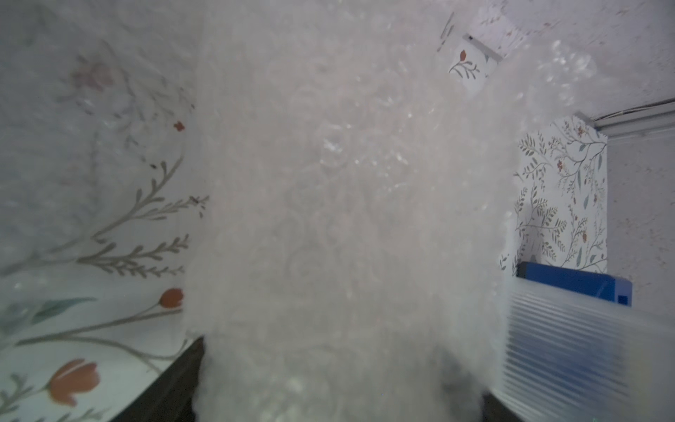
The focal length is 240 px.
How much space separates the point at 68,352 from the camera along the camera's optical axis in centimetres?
8.7

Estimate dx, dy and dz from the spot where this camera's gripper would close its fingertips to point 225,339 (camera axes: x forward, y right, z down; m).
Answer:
(0.005, -0.041, 0.001)

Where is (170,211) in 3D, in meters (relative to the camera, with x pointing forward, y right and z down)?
(0.103, -0.066, 0.001)

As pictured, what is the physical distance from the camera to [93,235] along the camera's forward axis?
0.091m

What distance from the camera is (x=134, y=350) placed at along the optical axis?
0.096m

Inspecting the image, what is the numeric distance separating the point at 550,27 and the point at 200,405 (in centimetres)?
38.9

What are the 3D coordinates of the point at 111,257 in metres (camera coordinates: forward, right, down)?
(0.094, -0.084, 0.018)

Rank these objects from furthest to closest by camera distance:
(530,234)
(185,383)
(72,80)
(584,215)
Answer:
(584,215) > (530,234) > (72,80) > (185,383)

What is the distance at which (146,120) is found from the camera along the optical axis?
99mm

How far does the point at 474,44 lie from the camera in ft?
0.660

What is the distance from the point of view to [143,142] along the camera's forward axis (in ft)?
0.324

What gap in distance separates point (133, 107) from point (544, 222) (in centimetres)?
35.5

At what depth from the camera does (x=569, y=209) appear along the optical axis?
27.8 centimetres

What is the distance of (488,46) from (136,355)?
1.034 ft

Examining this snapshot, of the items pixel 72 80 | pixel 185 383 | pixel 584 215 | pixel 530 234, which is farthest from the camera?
pixel 584 215

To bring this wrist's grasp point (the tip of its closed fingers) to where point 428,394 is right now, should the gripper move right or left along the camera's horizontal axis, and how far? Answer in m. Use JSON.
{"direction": "right", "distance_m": 0.036}

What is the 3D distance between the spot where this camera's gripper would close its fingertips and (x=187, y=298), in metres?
0.061

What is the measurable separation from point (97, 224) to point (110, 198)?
10 millimetres

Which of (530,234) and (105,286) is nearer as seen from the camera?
(105,286)

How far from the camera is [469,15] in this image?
19.5cm

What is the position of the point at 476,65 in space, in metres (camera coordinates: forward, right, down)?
(0.203, 0.134, -0.117)

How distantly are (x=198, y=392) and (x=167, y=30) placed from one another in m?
0.134

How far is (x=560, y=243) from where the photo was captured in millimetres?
265

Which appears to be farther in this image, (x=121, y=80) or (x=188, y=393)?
(x=121, y=80)

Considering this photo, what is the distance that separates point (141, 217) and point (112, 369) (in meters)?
0.057

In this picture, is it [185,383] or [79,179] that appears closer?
[185,383]

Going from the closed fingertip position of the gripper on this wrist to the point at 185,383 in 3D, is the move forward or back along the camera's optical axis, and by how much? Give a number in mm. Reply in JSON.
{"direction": "back", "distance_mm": 26}
